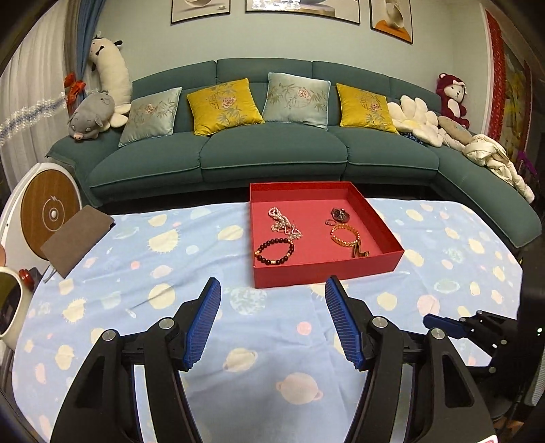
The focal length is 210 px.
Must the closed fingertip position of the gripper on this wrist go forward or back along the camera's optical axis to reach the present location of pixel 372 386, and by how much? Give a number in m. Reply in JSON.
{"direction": "back", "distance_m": 0.084}

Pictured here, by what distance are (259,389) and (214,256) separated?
227 mm

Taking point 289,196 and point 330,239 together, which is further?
point 289,196

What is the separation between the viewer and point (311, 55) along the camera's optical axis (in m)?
1.24

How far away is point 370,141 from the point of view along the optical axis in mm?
989

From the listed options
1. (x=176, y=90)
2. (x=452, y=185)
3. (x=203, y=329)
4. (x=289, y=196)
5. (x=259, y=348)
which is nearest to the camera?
(x=203, y=329)

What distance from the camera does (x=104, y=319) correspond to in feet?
0.75

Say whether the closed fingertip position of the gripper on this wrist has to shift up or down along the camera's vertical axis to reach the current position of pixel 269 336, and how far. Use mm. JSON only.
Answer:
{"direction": "down", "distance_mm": 100}

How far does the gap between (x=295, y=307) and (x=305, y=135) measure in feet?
3.10

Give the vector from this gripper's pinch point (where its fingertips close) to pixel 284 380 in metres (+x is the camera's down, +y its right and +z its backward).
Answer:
(0.138, 0.012, -0.066)

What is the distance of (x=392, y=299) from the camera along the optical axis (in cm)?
27.7

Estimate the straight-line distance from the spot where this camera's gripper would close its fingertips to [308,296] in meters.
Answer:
0.17

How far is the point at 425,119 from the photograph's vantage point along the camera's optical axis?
1.25 m

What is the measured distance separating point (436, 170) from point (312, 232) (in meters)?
1.18

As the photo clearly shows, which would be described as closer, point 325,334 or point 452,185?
point 325,334

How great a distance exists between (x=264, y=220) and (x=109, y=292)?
332mm

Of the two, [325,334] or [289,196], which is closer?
[325,334]

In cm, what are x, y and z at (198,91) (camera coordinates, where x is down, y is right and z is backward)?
(-90.5, -49.6, -111.7)

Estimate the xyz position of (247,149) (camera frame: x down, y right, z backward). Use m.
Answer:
(-0.362, -0.122, -0.911)

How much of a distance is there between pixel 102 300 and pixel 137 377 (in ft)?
0.52

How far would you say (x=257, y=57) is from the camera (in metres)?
1.18

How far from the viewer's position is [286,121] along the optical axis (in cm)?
119.3

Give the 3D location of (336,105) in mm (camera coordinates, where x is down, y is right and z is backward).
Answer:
(-862, 436, -1249)

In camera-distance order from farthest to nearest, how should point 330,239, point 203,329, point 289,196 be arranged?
point 289,196
point 330,239
point 203,329

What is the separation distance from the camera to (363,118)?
115.6 cm

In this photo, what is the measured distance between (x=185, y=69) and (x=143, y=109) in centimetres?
45.2

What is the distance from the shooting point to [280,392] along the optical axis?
0.18m
